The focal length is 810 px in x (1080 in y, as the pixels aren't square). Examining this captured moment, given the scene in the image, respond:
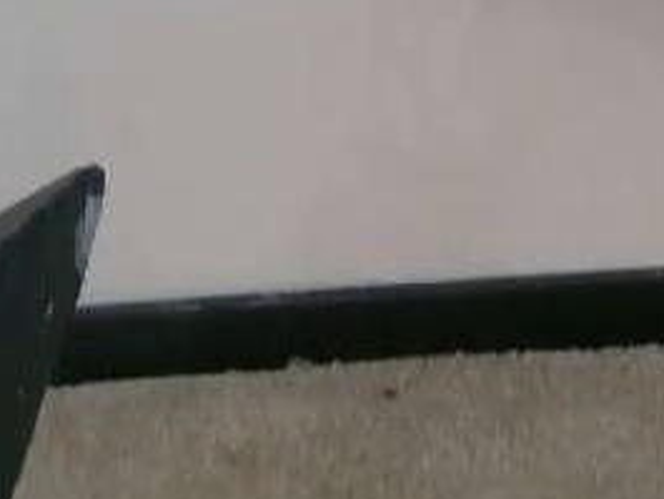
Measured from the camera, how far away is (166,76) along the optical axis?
0.548 meters

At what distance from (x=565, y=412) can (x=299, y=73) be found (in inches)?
10.37

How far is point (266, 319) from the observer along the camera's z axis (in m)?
0.623

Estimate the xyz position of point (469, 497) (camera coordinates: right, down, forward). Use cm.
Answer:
(9.3, 12.4, 54.7)

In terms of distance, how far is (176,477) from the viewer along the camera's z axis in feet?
1.897

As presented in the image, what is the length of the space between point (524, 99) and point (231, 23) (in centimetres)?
20.2

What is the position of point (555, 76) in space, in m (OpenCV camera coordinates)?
(0.152, -0.088, 0.541)

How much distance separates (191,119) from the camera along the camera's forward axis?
56.1 cm

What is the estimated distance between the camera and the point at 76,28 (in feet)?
1.757

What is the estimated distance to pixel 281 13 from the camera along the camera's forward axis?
0.528m

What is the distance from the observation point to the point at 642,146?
56.1cm

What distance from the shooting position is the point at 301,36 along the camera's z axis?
534mm

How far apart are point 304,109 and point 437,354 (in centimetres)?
18.2

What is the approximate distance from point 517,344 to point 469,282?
0.179ft

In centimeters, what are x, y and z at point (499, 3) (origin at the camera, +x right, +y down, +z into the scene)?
(11.0, -12.0, 52.1)

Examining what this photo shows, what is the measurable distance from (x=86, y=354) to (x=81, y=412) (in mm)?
33

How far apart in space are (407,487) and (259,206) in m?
0.181

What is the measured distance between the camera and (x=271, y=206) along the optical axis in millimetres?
589
